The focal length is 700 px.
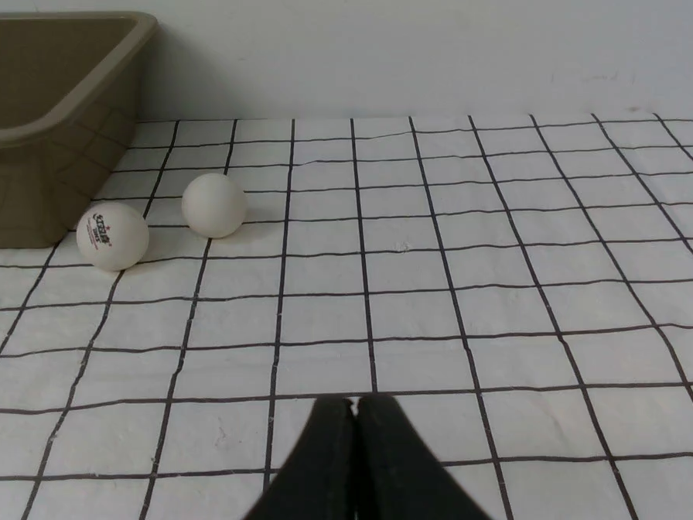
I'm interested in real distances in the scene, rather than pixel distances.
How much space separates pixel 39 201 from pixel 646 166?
0.400 m

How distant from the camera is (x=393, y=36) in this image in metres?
0.547

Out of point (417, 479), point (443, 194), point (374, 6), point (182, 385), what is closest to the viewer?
point (417, 479)

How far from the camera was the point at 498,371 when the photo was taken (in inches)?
13.21

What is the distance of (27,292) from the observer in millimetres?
401

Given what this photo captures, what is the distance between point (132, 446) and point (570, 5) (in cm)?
43.8

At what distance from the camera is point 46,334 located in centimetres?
36.9

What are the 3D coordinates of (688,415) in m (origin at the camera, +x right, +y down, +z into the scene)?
(0.149, 0.068, 0.309)

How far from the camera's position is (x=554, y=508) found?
0.897ft

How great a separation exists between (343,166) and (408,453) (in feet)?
1.425

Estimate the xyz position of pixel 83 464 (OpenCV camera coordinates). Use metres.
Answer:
(-0.111, 0.087, 0.296)

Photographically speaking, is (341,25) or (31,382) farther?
(341,25)

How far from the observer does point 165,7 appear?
21.32 inches

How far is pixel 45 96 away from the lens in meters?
0.564

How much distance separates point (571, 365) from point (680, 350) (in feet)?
0.178

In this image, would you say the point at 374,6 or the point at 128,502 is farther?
the point at 374,6

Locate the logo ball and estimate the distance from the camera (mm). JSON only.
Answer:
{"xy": [113, 235], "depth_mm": 396}

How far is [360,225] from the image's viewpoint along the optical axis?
44.8cm
